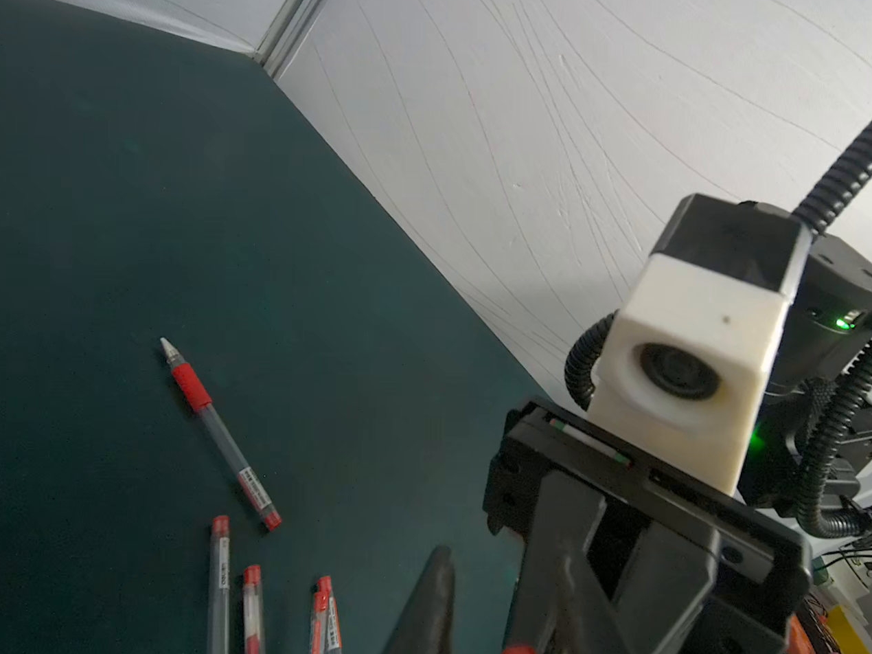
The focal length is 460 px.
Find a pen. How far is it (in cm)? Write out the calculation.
Pixel: (179, 366)
Opposite edges: (161, 338), (277, 525)
Size in the image = √((277 - 161)² + (525 - 338)²) = 220 px
True size ≈ 13.5 cm
Depth = focal length · true size / size in the image = 460 · 13.5 / 220 = 28.2 cm
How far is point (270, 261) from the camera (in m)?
0.43
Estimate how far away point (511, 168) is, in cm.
67.6
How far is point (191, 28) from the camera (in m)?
0.58
